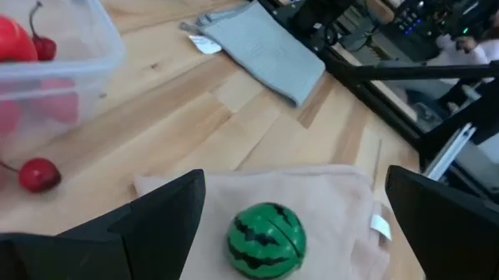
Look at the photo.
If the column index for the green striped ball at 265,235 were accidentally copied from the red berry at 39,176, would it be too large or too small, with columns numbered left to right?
too small
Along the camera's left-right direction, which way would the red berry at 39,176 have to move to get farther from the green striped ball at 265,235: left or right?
left
